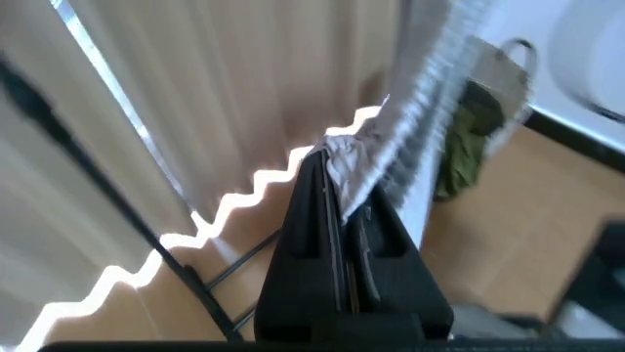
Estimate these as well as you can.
| distant one of the spot at pixel (x=511, y=307), the spot at pixel (x=65, y=197) | The spot at pixel (x=511, y=307). |
| distant one of the spot at pixel (x=71, y=212), the spot at pixel (x=469, y=293) | The spot at pixel (x=469, y=293). |
| the spot at pixel (x=494, y=253) camera depth | 105.5 cm. |
